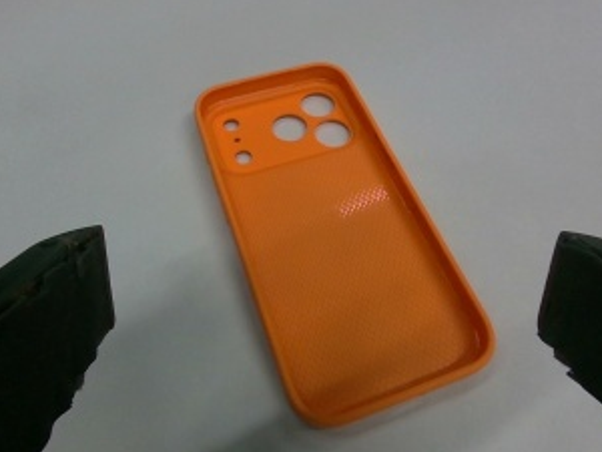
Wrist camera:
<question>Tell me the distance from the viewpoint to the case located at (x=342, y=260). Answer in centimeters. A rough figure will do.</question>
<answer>I'd estimate 17 centimetres.</answer>
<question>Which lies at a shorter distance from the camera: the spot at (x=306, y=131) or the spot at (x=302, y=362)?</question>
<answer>The spot at (x=302, y=362).</answer>
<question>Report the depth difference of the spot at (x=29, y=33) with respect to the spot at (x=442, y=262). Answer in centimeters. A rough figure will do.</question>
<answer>It's 7 centimetres farther away.</answer>
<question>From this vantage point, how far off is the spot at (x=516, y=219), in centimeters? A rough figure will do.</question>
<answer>The spot at (x=516, y=219) sits about 19 centimetres away.</answer>
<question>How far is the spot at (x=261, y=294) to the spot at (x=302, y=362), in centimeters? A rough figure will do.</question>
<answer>It comes to 3 centimetres.</answer>
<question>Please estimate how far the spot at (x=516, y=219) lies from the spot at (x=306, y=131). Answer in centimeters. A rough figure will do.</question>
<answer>Roughly 10 centimetres.</answer>
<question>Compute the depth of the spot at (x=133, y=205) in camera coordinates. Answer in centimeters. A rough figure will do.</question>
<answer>It's about 18 centimetres away.</answer>
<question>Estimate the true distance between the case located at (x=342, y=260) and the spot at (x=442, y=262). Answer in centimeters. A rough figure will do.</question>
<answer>It comes to 4 centimetres.</answer>
